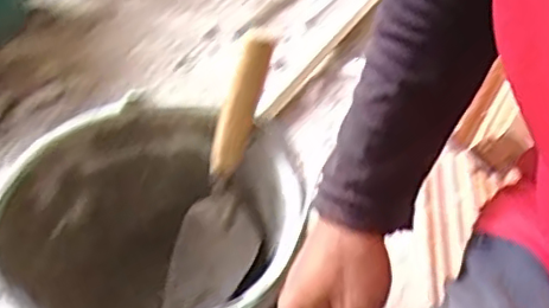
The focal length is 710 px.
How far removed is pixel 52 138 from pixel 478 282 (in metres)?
0.423

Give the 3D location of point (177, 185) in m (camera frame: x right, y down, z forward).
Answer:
(-0.102, 0.033, 0.750)

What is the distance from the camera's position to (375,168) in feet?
1.448

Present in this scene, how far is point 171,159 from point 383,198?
0.314m

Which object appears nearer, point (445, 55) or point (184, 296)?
point (445, 55)

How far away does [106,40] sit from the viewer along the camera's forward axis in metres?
1.018

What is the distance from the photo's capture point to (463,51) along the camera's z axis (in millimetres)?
443

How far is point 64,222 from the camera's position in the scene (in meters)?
0.690

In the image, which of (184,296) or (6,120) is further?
(6,120)

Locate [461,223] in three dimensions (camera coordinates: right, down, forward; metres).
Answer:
(0.204, 0.075, 0.765)

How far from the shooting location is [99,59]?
3.265 ft

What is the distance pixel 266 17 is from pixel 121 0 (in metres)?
0.235

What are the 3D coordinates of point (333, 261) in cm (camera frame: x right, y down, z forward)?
(3.7, 6.6, 43.8)

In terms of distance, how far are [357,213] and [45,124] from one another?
0.597 metres

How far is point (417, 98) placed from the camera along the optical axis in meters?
0.442

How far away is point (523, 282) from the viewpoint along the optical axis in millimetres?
366

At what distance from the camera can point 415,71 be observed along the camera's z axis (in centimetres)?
43.6

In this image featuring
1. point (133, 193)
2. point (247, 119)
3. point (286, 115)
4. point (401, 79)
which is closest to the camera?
point (401, 79)

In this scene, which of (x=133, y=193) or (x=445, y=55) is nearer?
(x=445, y=55)

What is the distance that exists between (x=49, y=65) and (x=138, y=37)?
129mm

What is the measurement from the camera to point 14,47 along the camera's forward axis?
101.9 centimetres

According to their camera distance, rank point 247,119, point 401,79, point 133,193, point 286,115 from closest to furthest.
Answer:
point 401,79 < point 247,119 < point 133,193 < point 286,115

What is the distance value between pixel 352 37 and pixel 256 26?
14.4 cm
